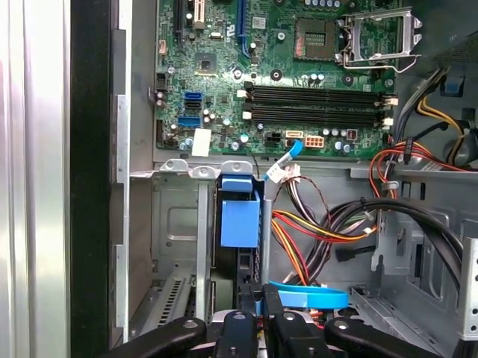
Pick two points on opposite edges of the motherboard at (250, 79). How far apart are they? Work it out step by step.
True span ≈ 24.3 cm
Edge pixels: (156, 79), (393, 79)
Span in the image = 393 - 156 = 237 px
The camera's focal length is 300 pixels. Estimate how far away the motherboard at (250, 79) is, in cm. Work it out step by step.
Distance from the camera = focal length * true span / span in the image = 300 * 24.3 / 237 = 30.8 cm
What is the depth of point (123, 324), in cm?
15.5
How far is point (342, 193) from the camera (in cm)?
32.2
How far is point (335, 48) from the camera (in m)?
0.301
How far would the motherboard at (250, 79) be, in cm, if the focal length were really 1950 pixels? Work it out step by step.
Distance from the camera = focal length * true span / span in the image = 1950 * 24.3 / 237 = 199.9 cm
